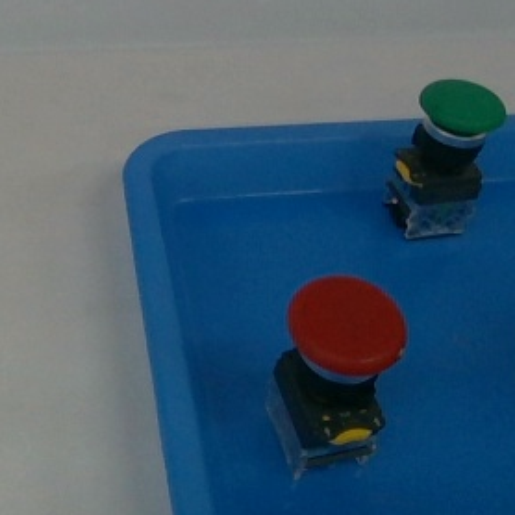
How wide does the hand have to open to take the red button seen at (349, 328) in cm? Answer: 3.7 cm.
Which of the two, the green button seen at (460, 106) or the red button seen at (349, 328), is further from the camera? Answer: The green button.
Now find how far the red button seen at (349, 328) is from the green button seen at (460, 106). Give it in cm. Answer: 15.0 cm.
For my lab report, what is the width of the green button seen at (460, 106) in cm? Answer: 3.8 cm.
